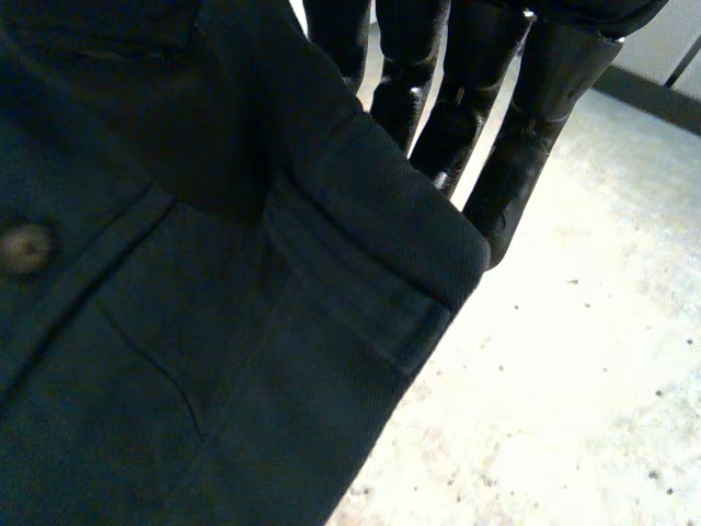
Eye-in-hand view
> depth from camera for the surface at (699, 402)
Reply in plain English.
I'd say 79.2 cm.
